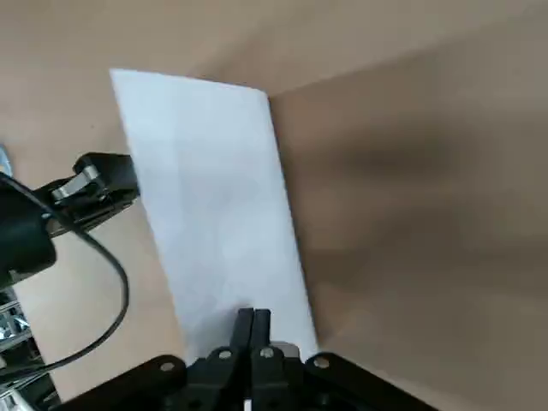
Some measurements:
depth of point <431, 55>
A: 3.2 inches B: 1.5 inches C: 6.9 inches
C

Let me know the depth of point <478, 335>.
A: 12.7 inches B: 7.8 inches
B

Of the two, point <366, 63> and point <321, 223>, which one is farther back?
A: point <321, 223> B: point <366, 63>
A

So how far away from us is point <428, 252> in this picture?
A: 8.0 inches B: 3.5 inches C: 5.3 inches
A

what depth is point <13, 196> at
A: 8.0 inches B: 4.3 inches
A

what is distance between point <428, 252> and point <438, 195>
A: 0.9 inches B: 1.4 inches
B

How far is point <438, 195> from where the picture was taken?
A: 7.5 inches B: 23.6 inches C: 13.3 inches
A

